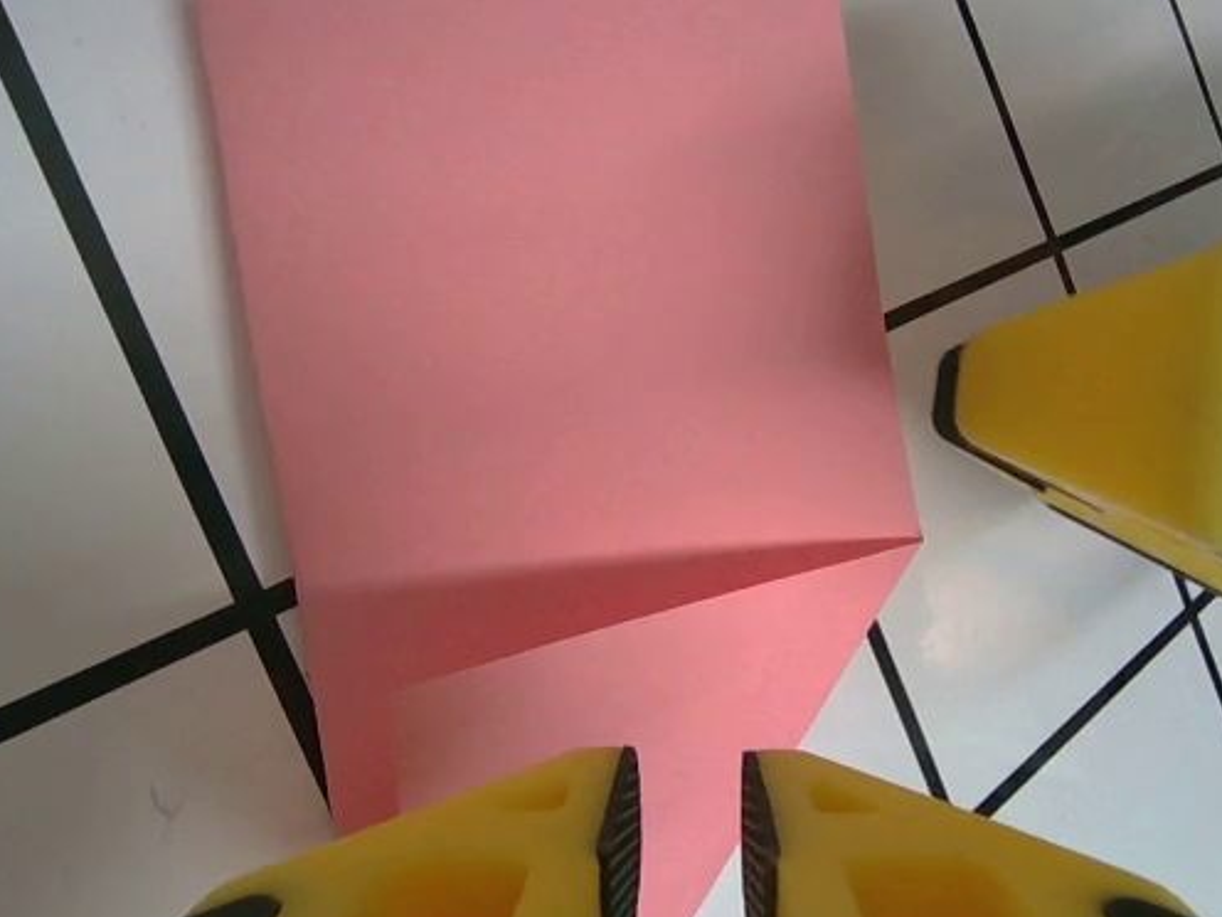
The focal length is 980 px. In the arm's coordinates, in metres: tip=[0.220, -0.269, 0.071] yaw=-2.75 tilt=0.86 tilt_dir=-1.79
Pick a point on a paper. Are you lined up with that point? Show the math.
Paper: at (543, 178)
Spot straight below the gripper: (471, 743)
Offset right in the picture ≈ 0.010 m
Offset up in the picture ≈ 0.091 m
Picture right, in the arm's axes = (cos(yaw), sin(yaw)) = (cos(-2.75), sin(-2.75)) = (-0.924, -0.382)
Picture up, in the arm's axes = (-sin(yaw), cos(yaw)) = (0.382, -0.924)
Move = offset right × picture right + offset up × picture up = 0.010 × (-0.924, -0.382) + 0.091 × (0.382, -0.924) = (0.026, -0.088) m
Goal = tip + move = (0.220, -0.269) + (0.026, -0.088) = (0.246, -0.357) m
Distance to move = √(0.026² + (-0.088)²) = 0.092 m
Lined up (within 0.02 m)? 0.092 ≥ 0.02, so no
